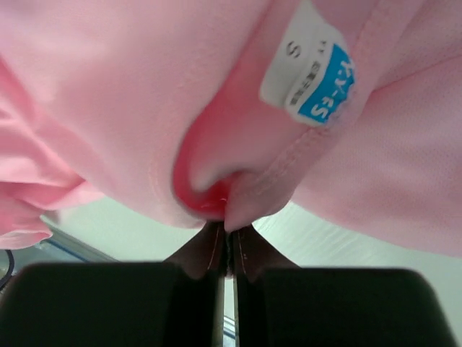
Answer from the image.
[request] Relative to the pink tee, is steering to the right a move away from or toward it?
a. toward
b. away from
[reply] b.
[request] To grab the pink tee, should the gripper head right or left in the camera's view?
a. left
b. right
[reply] a.
